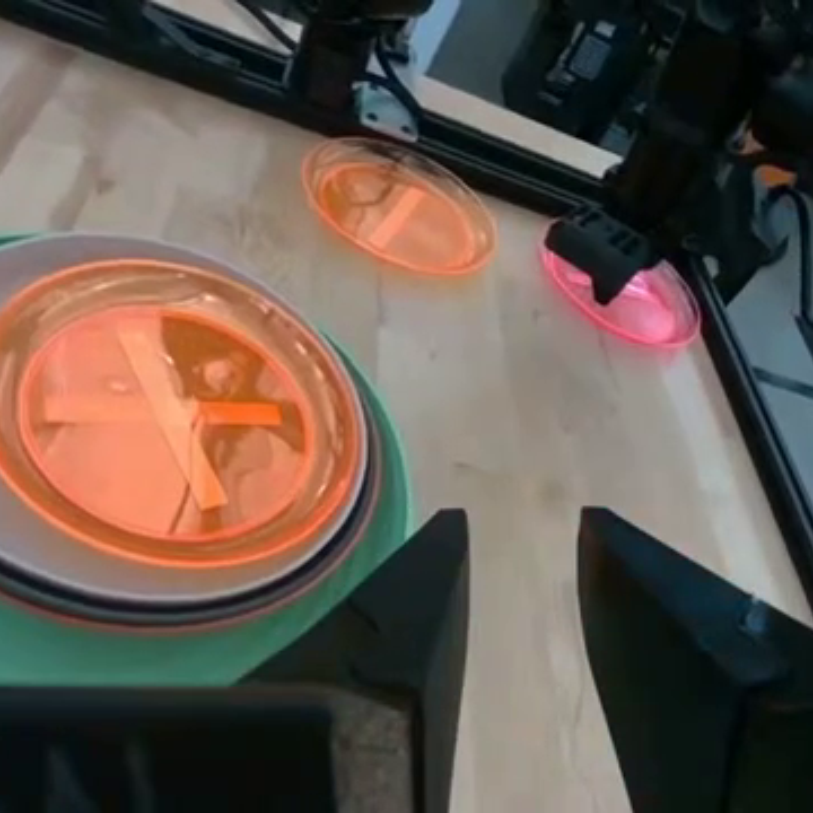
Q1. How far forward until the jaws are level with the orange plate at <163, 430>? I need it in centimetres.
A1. 18.6 centimetres

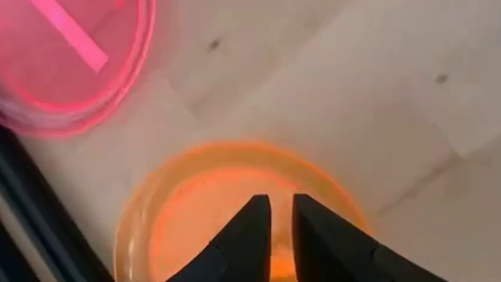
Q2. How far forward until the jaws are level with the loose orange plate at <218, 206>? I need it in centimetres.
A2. 10.3 centimetres

